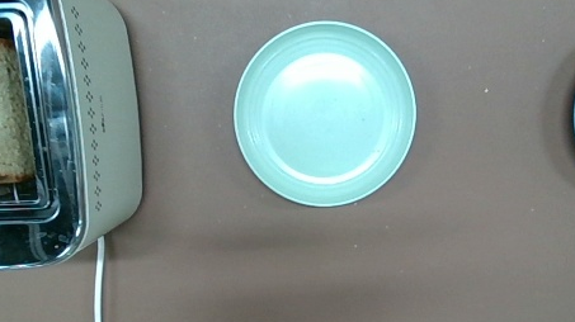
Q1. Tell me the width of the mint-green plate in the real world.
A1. 19.9 centimetres

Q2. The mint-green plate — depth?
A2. 55.6 centimetres

